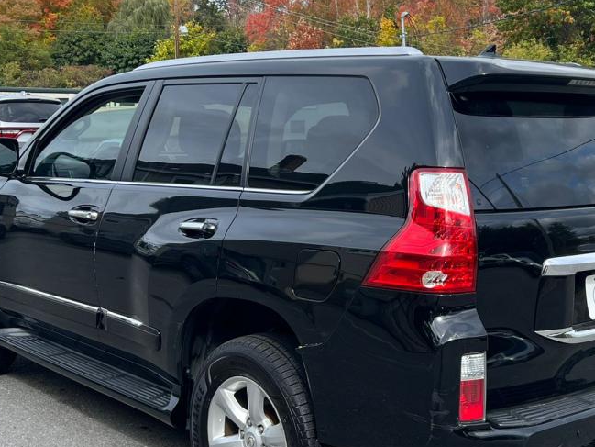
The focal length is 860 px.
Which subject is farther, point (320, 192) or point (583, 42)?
point (583, 42)

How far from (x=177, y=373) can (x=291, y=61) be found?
1439 millimetres

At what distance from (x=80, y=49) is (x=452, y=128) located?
70660 millimetres

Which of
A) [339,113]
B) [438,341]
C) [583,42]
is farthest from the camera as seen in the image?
[583,42]

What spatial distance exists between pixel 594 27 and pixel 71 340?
5294 cm

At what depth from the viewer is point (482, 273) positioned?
2848mm

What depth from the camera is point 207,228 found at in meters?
3.57

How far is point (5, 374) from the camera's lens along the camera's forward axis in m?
5.70

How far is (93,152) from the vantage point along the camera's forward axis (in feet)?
15.1

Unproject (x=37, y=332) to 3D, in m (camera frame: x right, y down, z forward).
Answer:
(-1.42, 0.60, 4.92)

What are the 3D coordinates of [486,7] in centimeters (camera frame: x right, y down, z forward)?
(1504, -1719, 6675)

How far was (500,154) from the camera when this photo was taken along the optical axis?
3.04m

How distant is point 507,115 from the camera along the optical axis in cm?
313

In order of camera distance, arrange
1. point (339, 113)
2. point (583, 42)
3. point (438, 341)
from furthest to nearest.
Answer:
point (583, 42) → point (339, 113) → point (438, 341)

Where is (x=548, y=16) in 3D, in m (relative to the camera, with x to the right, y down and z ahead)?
(15.90, -13.08, 52.69)

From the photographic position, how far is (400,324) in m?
2.84

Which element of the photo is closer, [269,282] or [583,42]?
[269,282]

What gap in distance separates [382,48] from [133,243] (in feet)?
4.83

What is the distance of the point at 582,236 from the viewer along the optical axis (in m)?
3.06

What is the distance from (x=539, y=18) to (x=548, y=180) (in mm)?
53751

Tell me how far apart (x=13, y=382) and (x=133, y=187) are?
6.79 ft

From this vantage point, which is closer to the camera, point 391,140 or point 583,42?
point 391,140

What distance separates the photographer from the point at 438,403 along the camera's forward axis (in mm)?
2807
